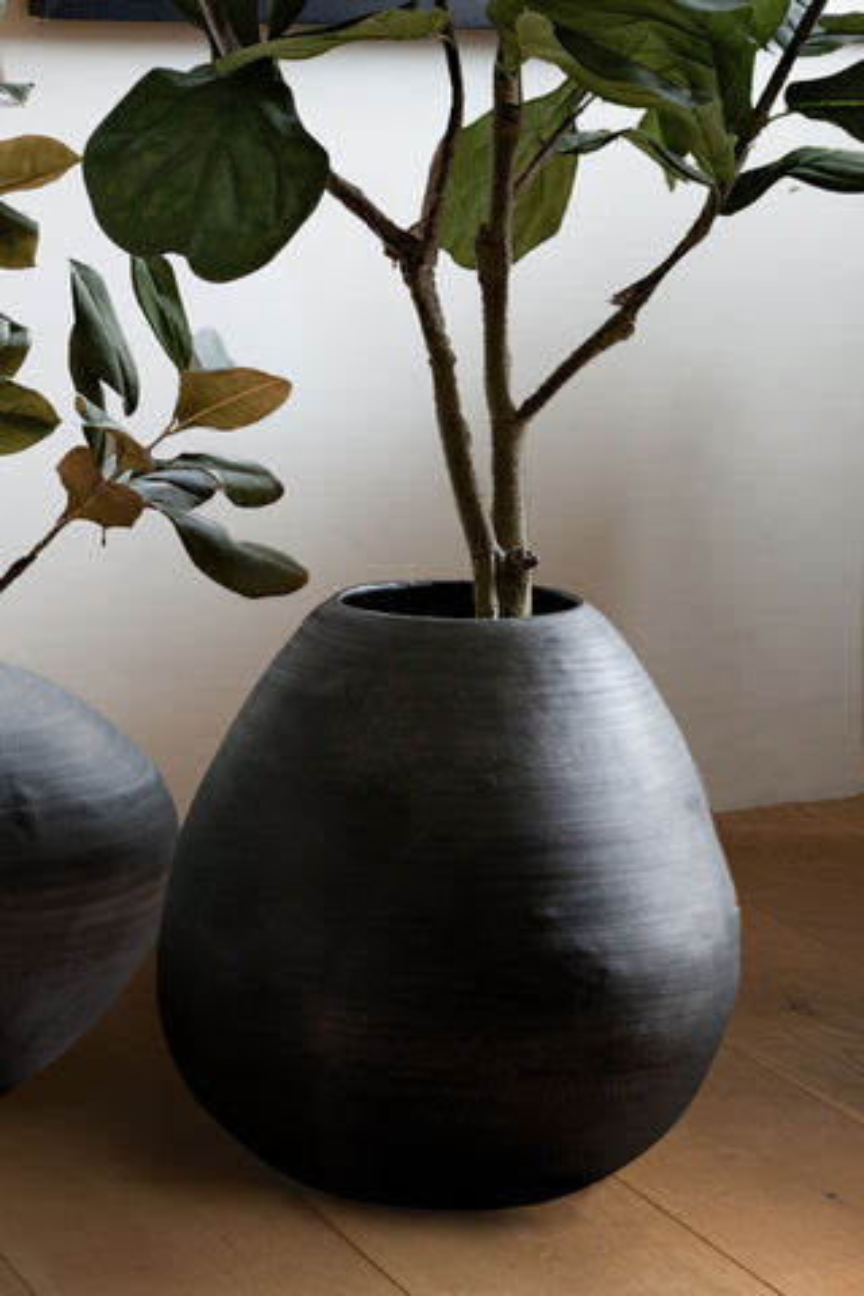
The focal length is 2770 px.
The brown branch at (454, 433) is at a depth of 2.18 m.
The camera sees the green leaf at (206, 168) at a depth of 1.94 m.
In this photo, of point (857, 1011) and the large dark vase at (446, 908), the more distant one is point (857, 1011).
The distance from the camera to the vase rim at (444, 603) is 2.29 m.
Of point (166, 573) and point (484, 816), the camera is farther from point (166, 573).
Point (641, 957) appears at a camera distance of 2.07 m.
